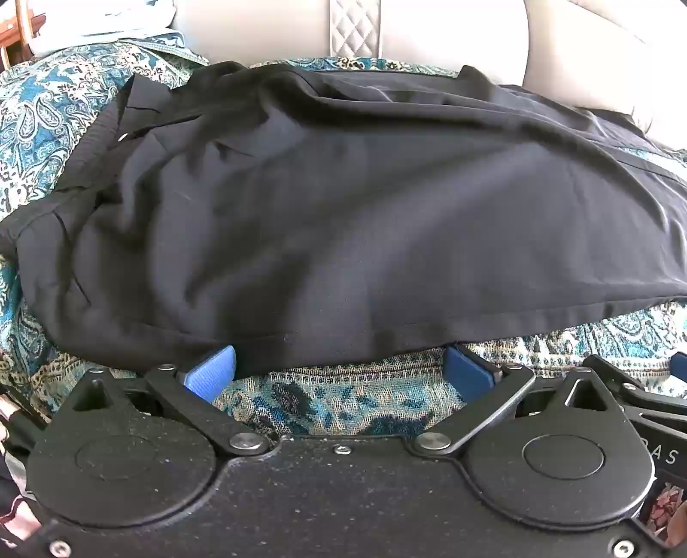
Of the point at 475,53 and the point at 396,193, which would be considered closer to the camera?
the point at 396,193

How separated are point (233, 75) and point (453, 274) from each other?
1.016ft

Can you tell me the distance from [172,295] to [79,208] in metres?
0.150

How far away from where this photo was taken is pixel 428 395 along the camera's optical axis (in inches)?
5.67

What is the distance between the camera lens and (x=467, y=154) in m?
0.213

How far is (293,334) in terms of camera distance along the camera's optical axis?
142 mm

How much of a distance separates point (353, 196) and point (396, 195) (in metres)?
0.026

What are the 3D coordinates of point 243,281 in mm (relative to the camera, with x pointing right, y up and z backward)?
(-50, -6, -157)

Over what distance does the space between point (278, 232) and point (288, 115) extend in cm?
10.4

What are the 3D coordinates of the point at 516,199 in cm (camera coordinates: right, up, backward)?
(11.9, 4.8, -19.4)

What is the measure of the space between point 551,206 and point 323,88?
189mm

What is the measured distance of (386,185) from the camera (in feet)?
0.637

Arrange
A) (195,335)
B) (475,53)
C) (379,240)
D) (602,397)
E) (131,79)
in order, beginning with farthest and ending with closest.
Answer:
(475,53) → (131,79) → (379,240) → (195,335) → (602,397)

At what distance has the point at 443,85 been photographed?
1.094ft

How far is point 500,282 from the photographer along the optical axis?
16.3 centimetres

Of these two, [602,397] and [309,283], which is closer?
[602,397]

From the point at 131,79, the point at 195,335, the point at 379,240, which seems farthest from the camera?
the point at 131,79

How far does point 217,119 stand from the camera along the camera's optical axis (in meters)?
0.227

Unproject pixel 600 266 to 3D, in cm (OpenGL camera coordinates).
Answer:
(17.5, 0.2, -16.6)

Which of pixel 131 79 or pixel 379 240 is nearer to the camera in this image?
pixel 379 240

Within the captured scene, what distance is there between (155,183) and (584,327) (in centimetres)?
29.5

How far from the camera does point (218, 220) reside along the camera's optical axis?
7.13 inches

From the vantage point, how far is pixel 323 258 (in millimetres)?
163
